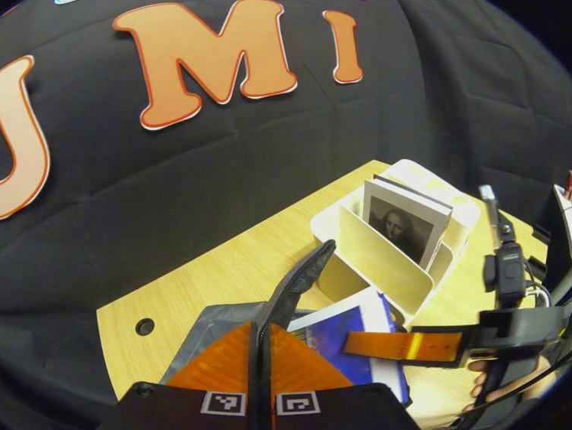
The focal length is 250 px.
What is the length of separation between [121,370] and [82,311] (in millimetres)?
241

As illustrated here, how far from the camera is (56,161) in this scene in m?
0.280

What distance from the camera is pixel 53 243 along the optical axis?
1.117 ft

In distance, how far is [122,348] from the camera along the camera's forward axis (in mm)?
410

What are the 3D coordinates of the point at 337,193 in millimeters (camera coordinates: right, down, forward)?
(178, -83, 830)

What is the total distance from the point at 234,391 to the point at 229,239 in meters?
0.640

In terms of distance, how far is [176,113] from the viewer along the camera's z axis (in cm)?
40.4

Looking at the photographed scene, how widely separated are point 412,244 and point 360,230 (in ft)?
0.345

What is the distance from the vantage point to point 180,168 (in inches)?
18.84

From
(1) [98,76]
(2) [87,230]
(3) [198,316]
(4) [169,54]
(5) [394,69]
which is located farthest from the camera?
(5) [394,69]

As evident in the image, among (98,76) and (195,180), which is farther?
(195,180)

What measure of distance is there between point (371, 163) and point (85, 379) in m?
1.385

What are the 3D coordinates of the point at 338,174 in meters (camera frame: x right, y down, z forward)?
(0.197, -0.171, 0.880)

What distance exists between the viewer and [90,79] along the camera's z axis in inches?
9.88

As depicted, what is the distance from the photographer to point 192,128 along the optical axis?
0.447 metres

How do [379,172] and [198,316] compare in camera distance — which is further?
[379,172]

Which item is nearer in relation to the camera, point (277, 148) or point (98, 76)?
point (98, 76)

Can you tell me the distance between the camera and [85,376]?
379mm

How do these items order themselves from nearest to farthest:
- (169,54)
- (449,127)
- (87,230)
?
(169,54) → (87,230) → (449,127)

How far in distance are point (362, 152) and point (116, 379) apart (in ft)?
3.722

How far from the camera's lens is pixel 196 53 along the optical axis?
35.6 centimetres

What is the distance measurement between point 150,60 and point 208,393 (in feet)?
1.668

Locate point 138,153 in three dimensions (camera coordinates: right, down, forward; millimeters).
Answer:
(-279, -140, 396)
